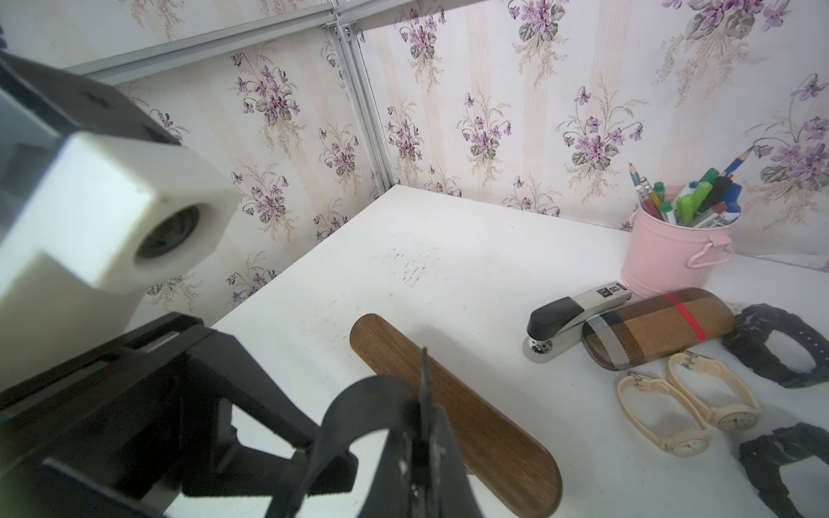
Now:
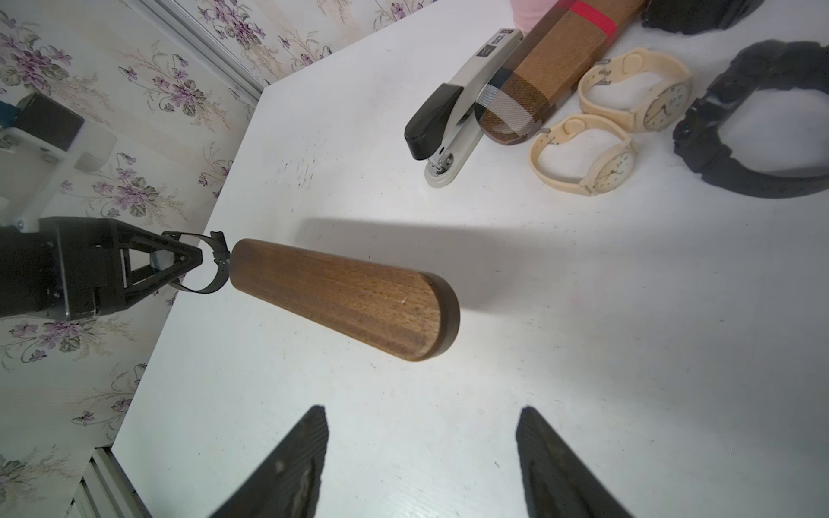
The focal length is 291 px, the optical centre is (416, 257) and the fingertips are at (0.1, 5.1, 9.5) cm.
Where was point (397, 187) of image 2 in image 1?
[494, 336]
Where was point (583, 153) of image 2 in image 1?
[661, 411]
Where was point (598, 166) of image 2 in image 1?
[680, 437]
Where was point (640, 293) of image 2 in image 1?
out of view
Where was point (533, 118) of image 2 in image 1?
[629, 362]
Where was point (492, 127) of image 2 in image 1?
[595, 348]
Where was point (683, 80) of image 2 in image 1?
[754, 412]
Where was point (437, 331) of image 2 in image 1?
[550, 504]
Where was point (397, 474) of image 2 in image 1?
out of view
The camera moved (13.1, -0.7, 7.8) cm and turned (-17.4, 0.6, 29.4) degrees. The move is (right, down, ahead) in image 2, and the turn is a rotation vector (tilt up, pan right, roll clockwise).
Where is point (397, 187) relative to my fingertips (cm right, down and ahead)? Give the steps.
Same point in image 1: (494, 336)
Lens distortion: small
Without the rotation = (494, 336) rotated by (17.4, -0.6, -29.4) degrees = (496, 203)
Disparity in x = 496 - 397 = 99 px
Pixels from centre = 496 - 416 = 80 px
Depth = (focal length * move right - pixels from centre * move ahead) / disparity = (291 * 13.1 - 80 * 7.8) / 99 = (3812.1 - 624) / 99 = 3188.1 / 99 = 32.2 cm
Right of the camera: about -2.2 cm
Down from the camera: about -7.2 cm
From the fingertips = (right, down, depth) - fingertips = (-2.2, -7.2, 32.2) - (0.1, 5.1, 9.5) = (-2.3, -12.3, 22.7) cm
Between the fingers? no
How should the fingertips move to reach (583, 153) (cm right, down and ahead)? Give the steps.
Same point in image 1: (661, 411)
Lens distortion: small
Without the rotation = (661, 411) rotated by (17.4, -0.6, -29.4) degrees = (666, 187)
Disparity in x = 666 - 583 = 83 px
Pixels from centre = 666 - 416 = 250 px
Depth = (focal length * move right - pixels from centre * move ahead) / disparity = (291 * 13.1 - 250 * 7.8) / 83 = (3812.1 - 1950) / 83 = 1862.1 / 83 = 22.4 cm
Right of the camera: about 12.8 cm
Down from the camera: about -7.5 cm
From the fingertips = (right, down, depth) - fingertips = (12.8, -7.5, 22.4) - (0.1, 5.1, 9.5) = (12.7, -12.6, 12.9) cm
Between the fingers? no
